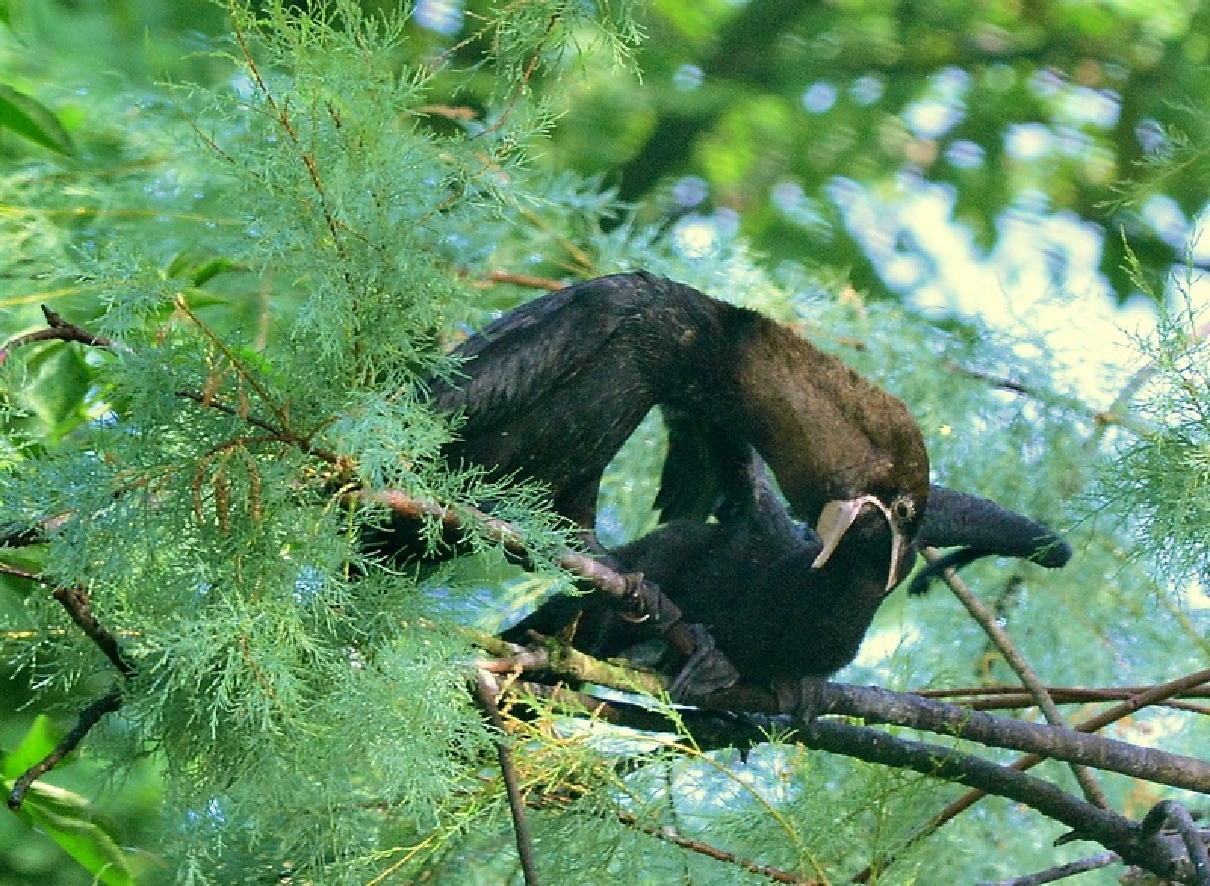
From this photo, how wide is the black bird at pixel column 784, row 588 (cm)? about 10.0 cm
